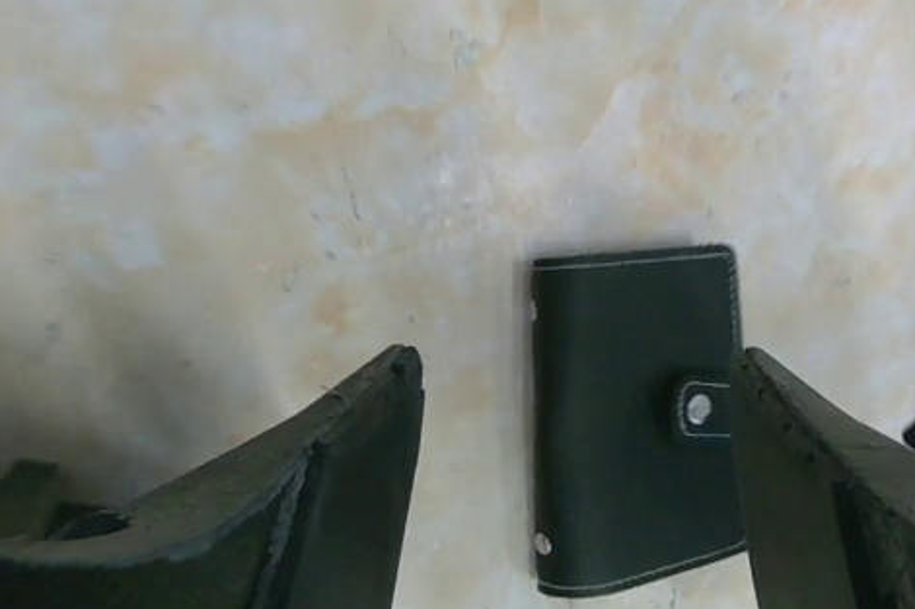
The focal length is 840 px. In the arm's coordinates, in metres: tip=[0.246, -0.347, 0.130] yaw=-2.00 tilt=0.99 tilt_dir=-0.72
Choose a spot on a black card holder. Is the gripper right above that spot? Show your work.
Black card holder: at (635, 343)
Going straight down, the gripper lands at: (418, 345)
Gap right in the picture: about 0.066 m
Gap up in the picture: about 0.000 m
Picture right, in the arm's axes = (cos(yaw), sin(yaw)) = (cos(-2.00), sin(-2.00)) = (-0.416, -0.909)
Picture up, in the arm's axes = (-sin(yaw), cos(yaw)) = (0.909, -0.416)
Move = gap right * picture right + gap up * picture up = 0.066 * (-0.416, -0.909) + 0.000 * (0.909, -0.416) = (-0.027, -0.060) m
Target = tip + move = (0.246, -0.347) + (-0.027, -0.060) = (0.219, -0.407) m
Length of the move = sqrt((-0.027)^2 + (-0.060)^2) = 0.066 m
Lined up (within 0.02 m)? 0.066 >= 0.02, so no
